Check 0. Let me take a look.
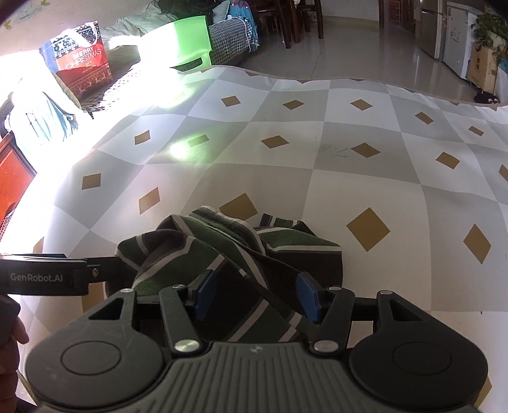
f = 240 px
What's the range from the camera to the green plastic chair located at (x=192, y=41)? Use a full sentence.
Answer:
In camera coordinates, the green plastic chair located at (x=192, y=41) has a depth of 62.4 cm.
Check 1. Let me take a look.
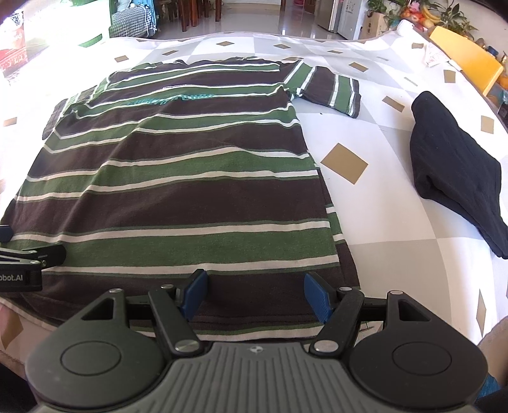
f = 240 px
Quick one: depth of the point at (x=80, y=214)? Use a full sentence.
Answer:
The distance between the camera and the point at (x=80, y=214) comes out to 17.9 cm.
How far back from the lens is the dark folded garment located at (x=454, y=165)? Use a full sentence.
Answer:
The depth of the dark folded garment located at (x=454, y=165) is 22.9 cm.
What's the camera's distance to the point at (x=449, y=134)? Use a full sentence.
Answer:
Relative to the camera, the point at (x=449, y=134) sits at a depth of 25.4 cm.
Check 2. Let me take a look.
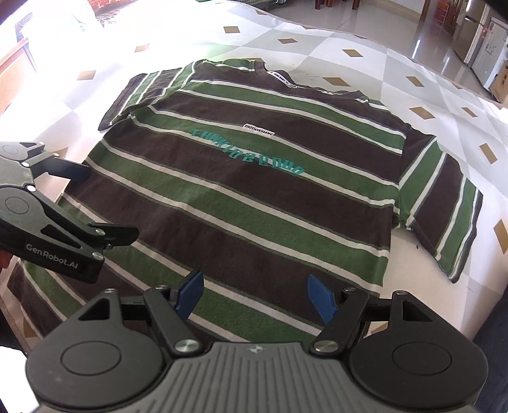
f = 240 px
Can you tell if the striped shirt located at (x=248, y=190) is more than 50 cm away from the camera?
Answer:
No
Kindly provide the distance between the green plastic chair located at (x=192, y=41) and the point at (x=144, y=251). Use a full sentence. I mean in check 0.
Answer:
The estimated distance from the point at (x=144, y=251) to the green plastic chair located at (x=192, y=41) is 78.9 cm.
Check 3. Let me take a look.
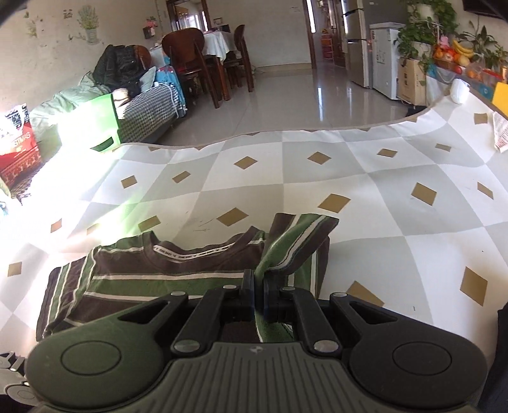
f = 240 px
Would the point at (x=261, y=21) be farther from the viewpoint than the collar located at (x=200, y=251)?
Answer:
Yes
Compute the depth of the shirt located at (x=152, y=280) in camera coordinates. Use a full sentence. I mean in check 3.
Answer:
The camera sees the shirt located at (x=152, y=280) at a depth of 28.4 cm.
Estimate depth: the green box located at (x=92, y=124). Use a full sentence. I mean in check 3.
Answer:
The distance between the lens and the green box located at (x=92, y=124) is 68.7 cm.
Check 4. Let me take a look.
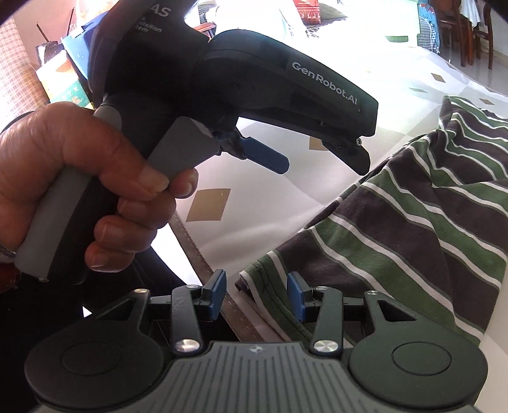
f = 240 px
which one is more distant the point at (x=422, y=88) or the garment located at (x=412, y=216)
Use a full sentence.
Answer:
Of the point at (x=422, y=88) and the garment located at (x=412, y=216), the one farther from the camera is the point at (x=422, y=88).
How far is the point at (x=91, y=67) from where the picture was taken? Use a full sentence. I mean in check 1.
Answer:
The point at (x=91, y=67) has a depth from the camera of 49.2 cm.
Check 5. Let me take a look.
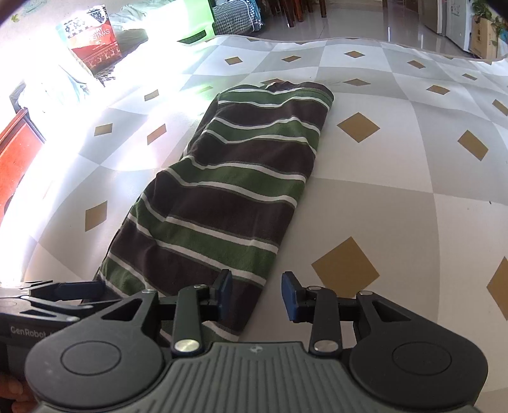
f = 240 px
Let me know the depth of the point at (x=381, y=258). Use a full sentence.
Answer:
The point at (x=381, y=258) sits 17.4 cm from the camera.
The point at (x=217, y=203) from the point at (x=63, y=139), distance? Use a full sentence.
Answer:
The distance separating the point at (x=217, y=203) and the point at (x=63, y=139) is roughly 50.4 cm.
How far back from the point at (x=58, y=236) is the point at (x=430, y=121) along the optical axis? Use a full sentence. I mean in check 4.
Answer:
The offset in depth of the point at (x=430, y=121) relative to the point at (x=58, y=236) is 20.3 cm.
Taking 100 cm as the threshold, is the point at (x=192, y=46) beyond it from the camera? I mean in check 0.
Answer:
No
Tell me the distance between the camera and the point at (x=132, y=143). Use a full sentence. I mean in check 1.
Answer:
The range from the camera to the point at (x=132, y=143) is 23.0 cm.
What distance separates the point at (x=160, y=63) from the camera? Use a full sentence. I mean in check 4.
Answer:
Measured from the camera, the point at (x=160, y=63) is 7.6 cm away.
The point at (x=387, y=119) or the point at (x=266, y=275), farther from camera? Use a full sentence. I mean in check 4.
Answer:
In terms of distance to the camera, between the point at (x=387, y=119) and the point at (x=266, y=275) the larger belongs to the point at (x=387, y=119).
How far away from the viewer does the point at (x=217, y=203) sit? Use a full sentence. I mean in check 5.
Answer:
The point at (x=217, y=203) has a depth from the camera of 22.9 cm.
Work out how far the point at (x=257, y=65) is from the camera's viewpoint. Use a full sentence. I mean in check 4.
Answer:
The distance between the camera and the point at (x=257, y=65) comes out to 7.6 cm.
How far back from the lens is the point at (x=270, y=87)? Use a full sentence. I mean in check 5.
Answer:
The estimated depth of the point at (x=270, y=87) from the camera is 32.1 cm.
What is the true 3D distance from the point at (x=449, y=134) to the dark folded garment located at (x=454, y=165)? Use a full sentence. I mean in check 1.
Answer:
The vector from the point at (x=449, y=134) to the dark folded garment located at (x=454, y=165) has a length of 6.9 cm.
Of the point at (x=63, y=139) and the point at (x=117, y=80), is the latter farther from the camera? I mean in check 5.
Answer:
Yes
